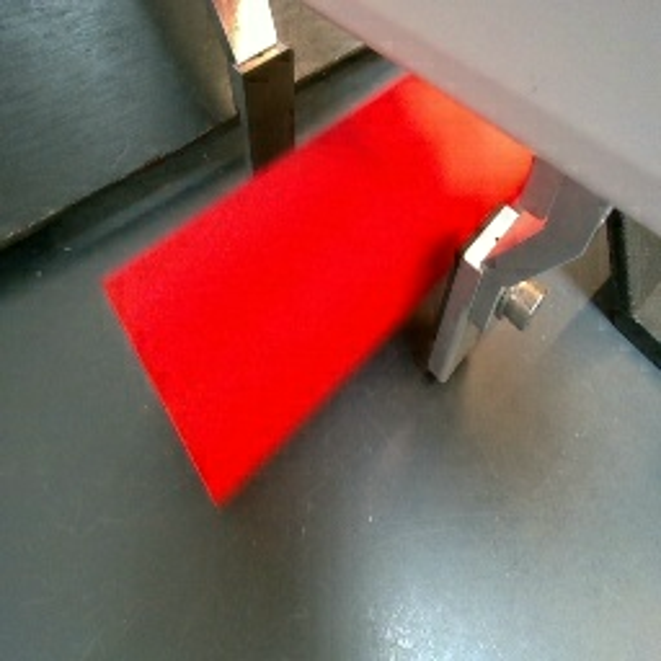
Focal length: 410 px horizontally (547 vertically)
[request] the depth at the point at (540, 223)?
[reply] 9.3 centimeters
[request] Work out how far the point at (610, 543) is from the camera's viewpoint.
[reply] 11.2 centimeters
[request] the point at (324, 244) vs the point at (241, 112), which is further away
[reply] the point at (241, 112)
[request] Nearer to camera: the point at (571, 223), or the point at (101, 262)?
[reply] the point at (571, 223)
